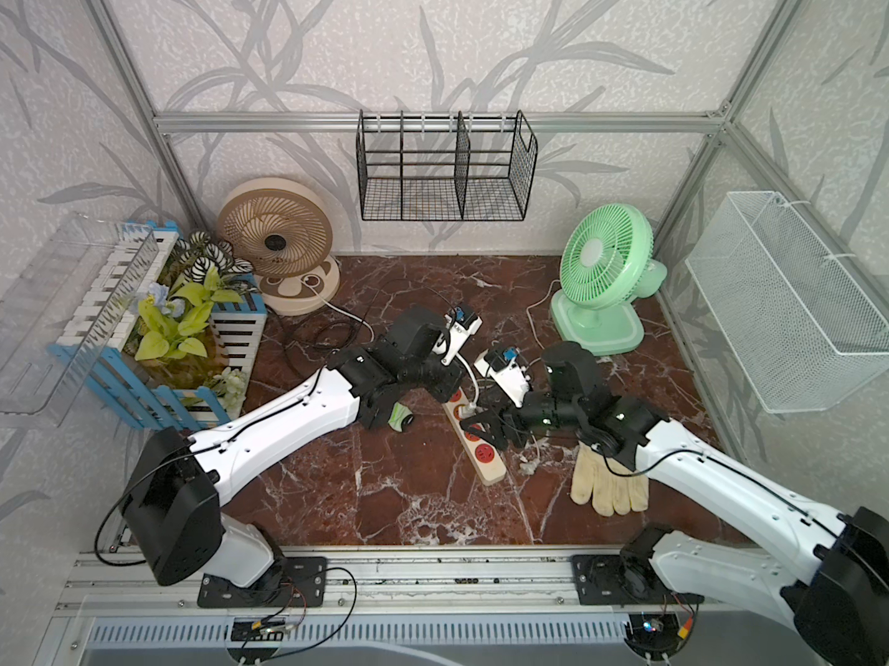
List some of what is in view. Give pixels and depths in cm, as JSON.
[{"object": "blue white wooden crate", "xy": [159, 336], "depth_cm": 75.6}, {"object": "beige desk fan", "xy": [280, 230], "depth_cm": 93.8}, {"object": "green potted plant", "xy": [171, 319], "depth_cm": 81.4}]
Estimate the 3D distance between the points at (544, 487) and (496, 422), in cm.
28.8
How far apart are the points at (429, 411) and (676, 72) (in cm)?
84.1
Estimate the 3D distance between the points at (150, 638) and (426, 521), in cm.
46.0
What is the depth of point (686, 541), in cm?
62.1
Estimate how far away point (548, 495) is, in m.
0.843
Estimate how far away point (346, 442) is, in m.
0.906
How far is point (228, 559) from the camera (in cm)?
55.1
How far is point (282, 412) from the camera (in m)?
0.495
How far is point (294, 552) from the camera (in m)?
0.799
